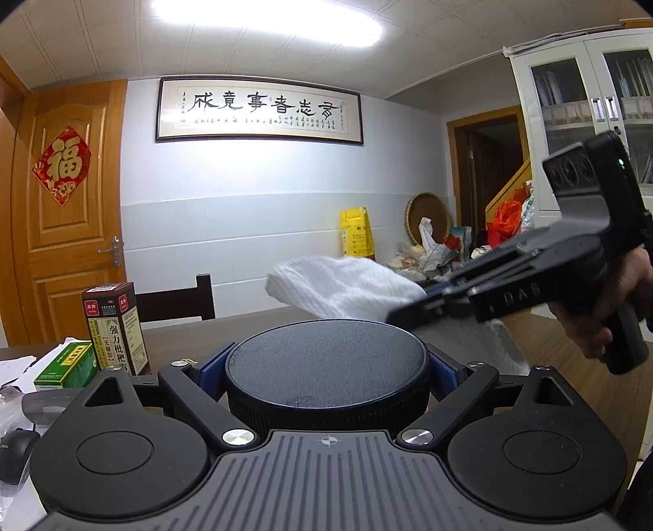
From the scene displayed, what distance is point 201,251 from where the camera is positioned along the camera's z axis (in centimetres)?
186.9

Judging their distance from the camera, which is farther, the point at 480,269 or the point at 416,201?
the point at 416,201

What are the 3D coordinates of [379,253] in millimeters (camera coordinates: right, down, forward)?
(435, -183, 2568)

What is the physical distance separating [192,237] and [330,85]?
5.267 feet

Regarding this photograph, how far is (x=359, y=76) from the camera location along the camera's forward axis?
1.99 meters

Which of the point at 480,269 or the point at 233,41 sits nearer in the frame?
the point at 480,269

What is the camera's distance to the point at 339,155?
2286 mm

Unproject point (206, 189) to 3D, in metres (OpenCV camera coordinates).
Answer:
(-0.799, -0.558, 1.835)

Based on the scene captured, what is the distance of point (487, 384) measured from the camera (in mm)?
81

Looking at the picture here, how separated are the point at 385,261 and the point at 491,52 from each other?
192.1 cm

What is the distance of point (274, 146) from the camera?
2023 mm

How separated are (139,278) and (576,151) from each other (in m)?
2.06

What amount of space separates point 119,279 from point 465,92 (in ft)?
11.01

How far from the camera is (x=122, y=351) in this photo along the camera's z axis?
34.8 centimetres

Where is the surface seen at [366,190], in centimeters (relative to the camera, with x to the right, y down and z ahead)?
(31.0, -69.6, 243.4)

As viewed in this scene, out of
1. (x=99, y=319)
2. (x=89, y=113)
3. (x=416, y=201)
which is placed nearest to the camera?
(x=99, y=319)

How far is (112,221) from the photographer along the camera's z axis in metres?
1.46

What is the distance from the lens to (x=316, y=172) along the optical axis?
86.81 inches

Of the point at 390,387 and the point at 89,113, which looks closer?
the point at 390,387

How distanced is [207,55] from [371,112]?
147.2 cm

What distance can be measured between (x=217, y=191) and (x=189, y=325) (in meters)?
1.45

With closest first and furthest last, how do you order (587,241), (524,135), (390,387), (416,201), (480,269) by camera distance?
(390,387), (587,241), (480,269), (524,135), (416,201)

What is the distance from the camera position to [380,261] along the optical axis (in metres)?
2.58
